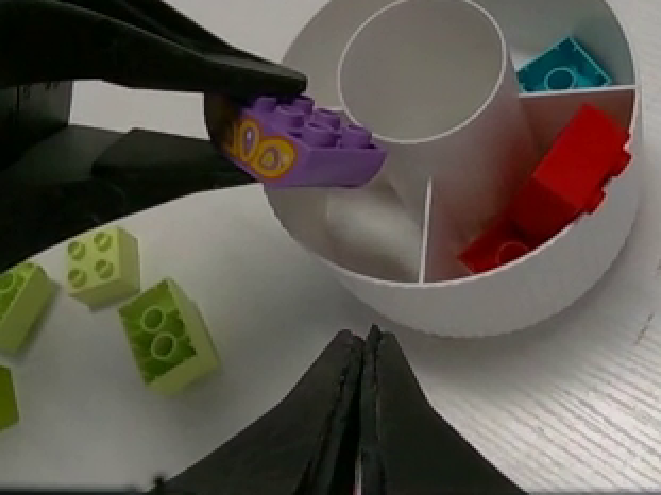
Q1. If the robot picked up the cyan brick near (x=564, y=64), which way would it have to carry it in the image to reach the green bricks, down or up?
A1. down

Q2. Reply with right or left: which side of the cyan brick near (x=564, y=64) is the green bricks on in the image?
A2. left

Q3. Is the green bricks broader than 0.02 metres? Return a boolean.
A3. true

